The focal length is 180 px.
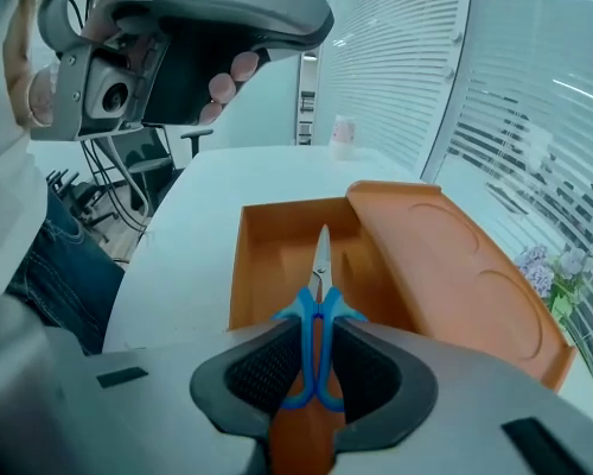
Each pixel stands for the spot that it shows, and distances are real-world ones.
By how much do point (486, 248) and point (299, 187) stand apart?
0.296 meters

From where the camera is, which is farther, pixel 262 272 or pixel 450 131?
pixel 450 131

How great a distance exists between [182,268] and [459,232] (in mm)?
302

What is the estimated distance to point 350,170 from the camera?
393 millimetres

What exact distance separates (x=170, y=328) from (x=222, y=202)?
198 mm

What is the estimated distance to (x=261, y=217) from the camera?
190mm

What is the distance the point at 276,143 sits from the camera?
6.642 ft

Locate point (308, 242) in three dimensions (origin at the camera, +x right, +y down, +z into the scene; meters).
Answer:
(0.014, 0.006, 0.211)

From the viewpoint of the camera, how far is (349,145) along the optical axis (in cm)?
41.9

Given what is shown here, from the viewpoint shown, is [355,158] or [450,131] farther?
[355,158]

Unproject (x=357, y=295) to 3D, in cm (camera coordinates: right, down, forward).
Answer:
(5.9, 5.8, 16.6)

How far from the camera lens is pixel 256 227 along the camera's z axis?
19.7cm

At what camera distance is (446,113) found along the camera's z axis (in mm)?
273

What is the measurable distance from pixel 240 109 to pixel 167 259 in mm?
2144

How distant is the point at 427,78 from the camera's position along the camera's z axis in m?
0.286

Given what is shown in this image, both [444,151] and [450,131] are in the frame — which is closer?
[450,131]

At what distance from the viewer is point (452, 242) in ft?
0.430

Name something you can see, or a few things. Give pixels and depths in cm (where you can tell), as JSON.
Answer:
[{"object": "small steel-bladed scissors", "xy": [312, 316]}, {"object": "orange rectangular box", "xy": [257, 268], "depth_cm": 19.0}]
